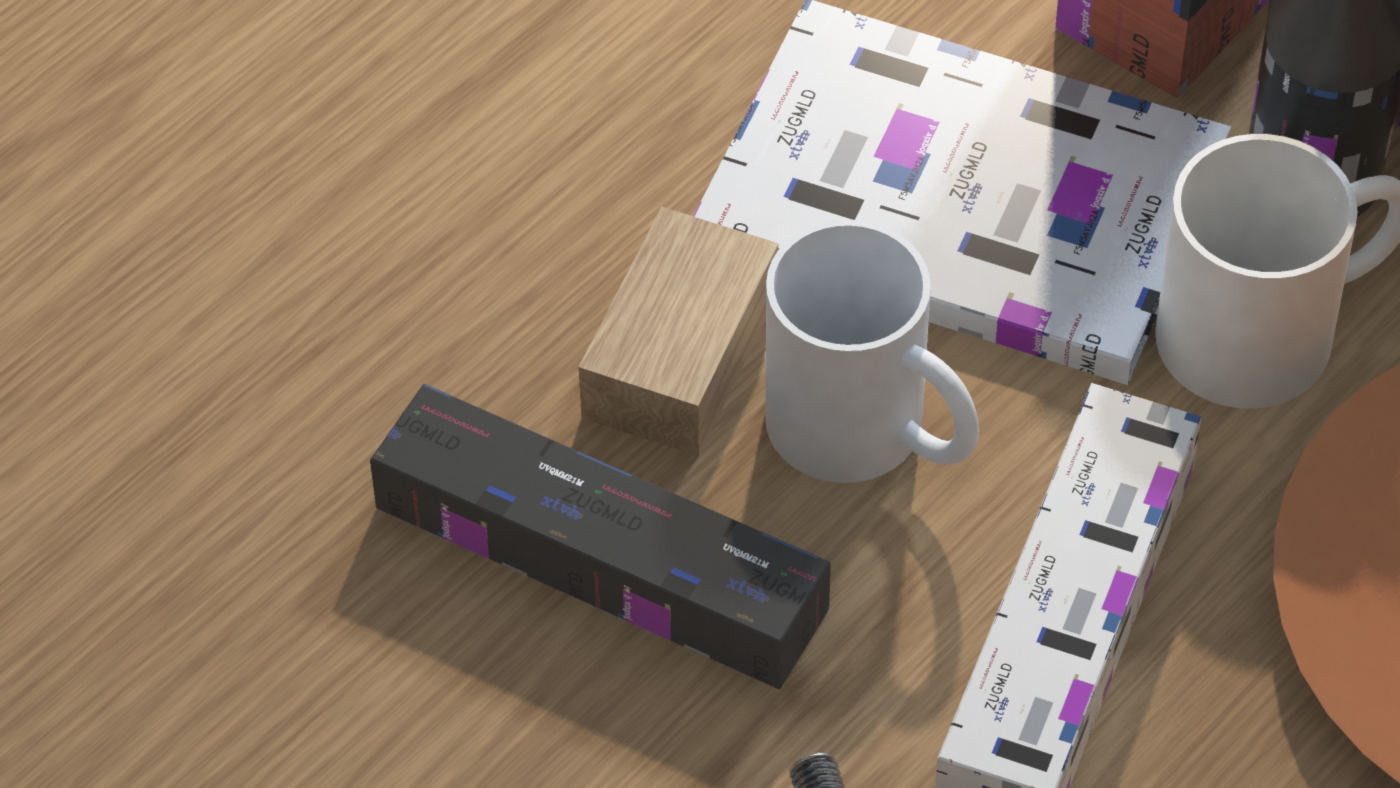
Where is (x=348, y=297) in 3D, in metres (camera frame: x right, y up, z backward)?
(-0.153, 0.042, -1.800)

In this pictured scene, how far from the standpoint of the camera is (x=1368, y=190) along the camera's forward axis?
1.728 metres

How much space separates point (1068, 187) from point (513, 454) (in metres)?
0.284

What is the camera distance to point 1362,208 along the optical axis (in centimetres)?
181.8

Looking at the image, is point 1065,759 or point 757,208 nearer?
point 1065,759

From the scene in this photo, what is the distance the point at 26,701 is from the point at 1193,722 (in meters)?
0.472

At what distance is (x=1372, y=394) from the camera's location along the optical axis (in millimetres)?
1738

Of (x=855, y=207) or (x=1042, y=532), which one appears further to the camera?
(x=855, y=207)

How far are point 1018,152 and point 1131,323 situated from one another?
0.340ft

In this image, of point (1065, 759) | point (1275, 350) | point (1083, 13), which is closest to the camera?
point (1065, 759)

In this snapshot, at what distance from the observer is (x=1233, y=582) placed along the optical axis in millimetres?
1711

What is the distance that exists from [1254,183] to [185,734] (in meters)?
0.503

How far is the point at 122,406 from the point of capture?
176.7 centimetres

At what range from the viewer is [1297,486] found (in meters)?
1.711

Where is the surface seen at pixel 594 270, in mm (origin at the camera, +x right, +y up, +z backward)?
(-46, 54, -1808)

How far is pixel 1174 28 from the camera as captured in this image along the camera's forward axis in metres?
1.827

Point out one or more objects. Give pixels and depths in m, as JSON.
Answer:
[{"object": "book", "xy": [970, 180], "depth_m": 1.813}]

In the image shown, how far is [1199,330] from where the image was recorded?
173.2 centimetres
